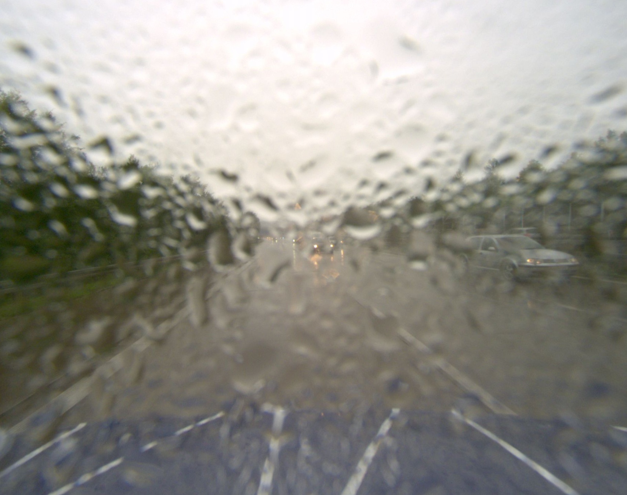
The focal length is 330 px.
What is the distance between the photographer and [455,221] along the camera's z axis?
72069 mm

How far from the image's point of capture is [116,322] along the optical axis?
673 cm

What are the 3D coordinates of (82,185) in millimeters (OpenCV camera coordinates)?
(-13023, -3443, 17444)

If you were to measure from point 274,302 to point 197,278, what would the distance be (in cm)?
718

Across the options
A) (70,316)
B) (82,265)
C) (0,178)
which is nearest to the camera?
(70,316)

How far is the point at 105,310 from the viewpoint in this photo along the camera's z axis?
7979mm

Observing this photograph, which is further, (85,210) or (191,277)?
(85,210)

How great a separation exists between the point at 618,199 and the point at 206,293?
47450 mm

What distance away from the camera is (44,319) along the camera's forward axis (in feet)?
24.4

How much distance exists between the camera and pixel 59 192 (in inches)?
580

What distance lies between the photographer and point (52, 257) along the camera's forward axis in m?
14.2

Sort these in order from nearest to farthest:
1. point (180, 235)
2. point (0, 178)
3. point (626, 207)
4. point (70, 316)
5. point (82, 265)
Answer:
point (70, 316)
point (0, 178)
point (82, 265)
point (180, 235)
point (626, 207)

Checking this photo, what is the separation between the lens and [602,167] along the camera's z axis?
41597 mm

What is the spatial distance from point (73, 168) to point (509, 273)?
1905 cm

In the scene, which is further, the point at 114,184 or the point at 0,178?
the point at 114,184

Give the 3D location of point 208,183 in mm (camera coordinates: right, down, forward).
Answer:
(-14469, -8615, 43737)

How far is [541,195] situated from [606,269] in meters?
43.7

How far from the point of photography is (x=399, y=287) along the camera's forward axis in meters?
11.7

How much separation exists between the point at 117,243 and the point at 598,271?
2339 cm

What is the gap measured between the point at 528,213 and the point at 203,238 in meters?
46.7

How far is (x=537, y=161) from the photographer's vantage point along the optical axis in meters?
64.4

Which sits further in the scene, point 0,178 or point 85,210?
point 85,210

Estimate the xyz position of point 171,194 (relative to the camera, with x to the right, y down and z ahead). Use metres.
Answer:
(-13.07, -4.76, 28.99)
